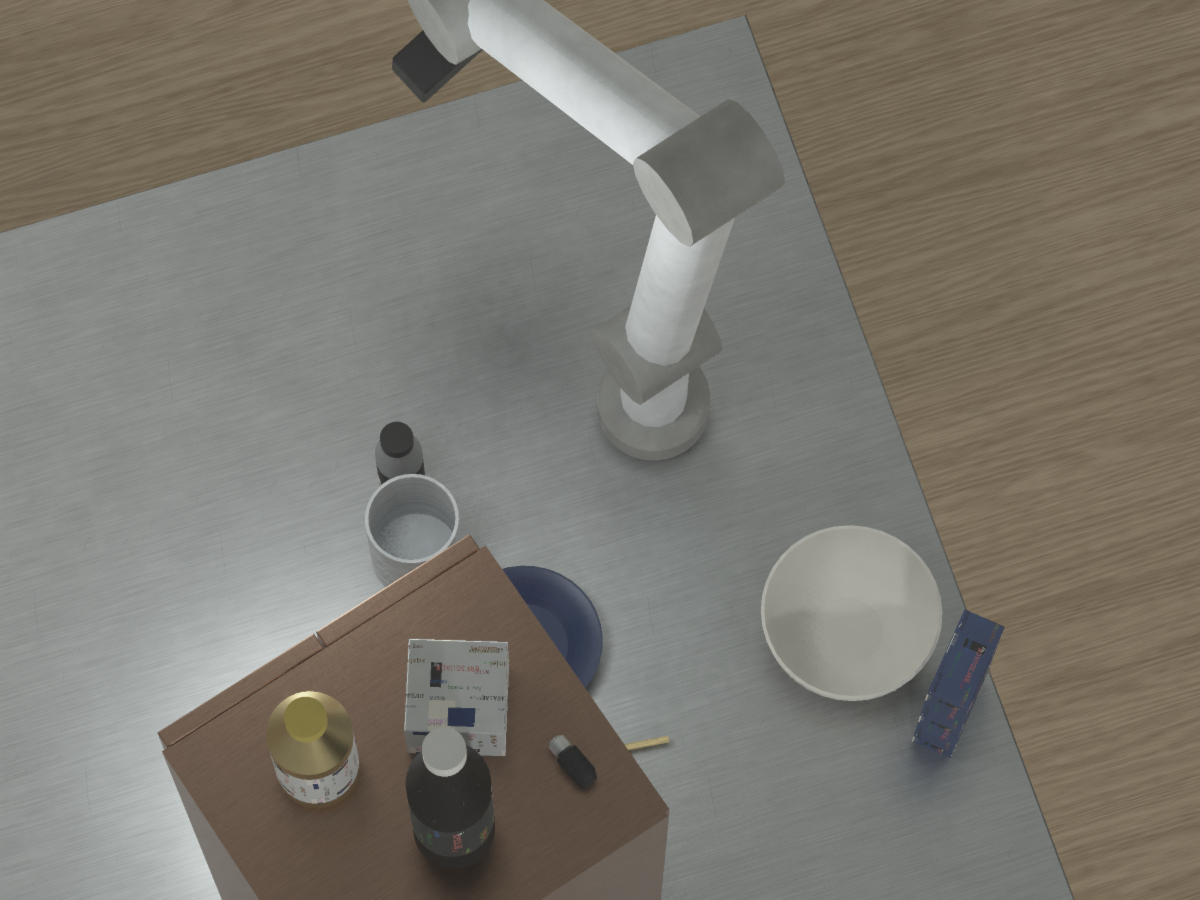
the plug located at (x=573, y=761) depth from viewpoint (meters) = 2.79
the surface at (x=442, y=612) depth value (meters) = 2.84
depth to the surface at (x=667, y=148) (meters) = 2.88
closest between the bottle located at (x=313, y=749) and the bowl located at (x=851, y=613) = bottle
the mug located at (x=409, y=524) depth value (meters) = 3.50
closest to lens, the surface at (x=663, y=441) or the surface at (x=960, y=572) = surface at (x=663, y=441)
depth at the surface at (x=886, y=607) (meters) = 3.47
